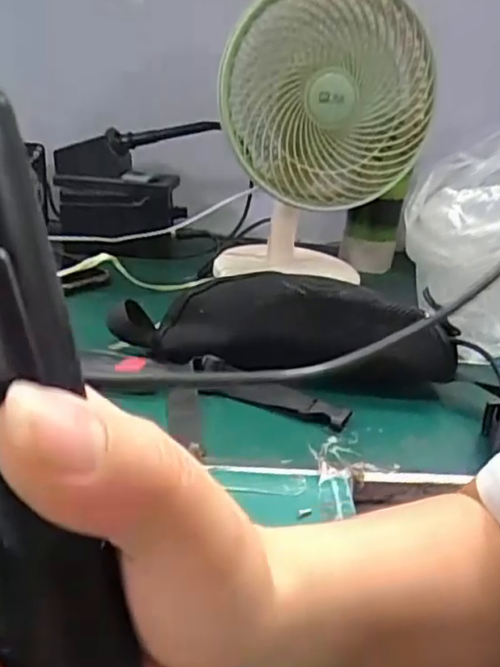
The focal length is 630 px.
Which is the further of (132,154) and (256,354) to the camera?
(132,154)

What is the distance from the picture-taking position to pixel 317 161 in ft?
2.436

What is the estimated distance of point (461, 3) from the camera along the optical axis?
656 mm

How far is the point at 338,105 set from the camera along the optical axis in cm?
66.7

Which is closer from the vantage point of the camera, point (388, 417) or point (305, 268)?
point (388, 417)

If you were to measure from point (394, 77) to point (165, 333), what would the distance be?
1.199 feet

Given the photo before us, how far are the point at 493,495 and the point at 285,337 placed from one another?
30.2 centimetres

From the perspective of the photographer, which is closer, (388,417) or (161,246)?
(388,417)

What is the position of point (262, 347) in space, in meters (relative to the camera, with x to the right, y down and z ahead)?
(0.012, 0.013, 0.579)

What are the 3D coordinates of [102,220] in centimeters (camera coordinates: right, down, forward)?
(-19.5, -14.9, 84.9)

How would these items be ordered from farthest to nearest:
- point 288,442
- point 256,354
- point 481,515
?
point 256,354 → point 288,442 → point 481,515

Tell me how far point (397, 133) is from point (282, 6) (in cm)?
17.2

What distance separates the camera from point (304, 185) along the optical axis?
2.443ft

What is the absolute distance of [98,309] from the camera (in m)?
0.754

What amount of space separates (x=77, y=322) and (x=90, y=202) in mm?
181

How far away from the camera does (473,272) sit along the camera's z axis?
2.273ft

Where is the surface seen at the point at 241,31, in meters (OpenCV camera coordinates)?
(-0.008, -0.294, 0.631)

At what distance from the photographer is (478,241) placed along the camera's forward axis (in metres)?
0.696

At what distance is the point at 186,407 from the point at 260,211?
0.382 metres

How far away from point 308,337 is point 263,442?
0.429 feet

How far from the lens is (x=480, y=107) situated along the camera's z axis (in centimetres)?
74.2

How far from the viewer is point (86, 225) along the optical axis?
2.780 feet

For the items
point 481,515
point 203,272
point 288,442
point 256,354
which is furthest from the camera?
point 203,272
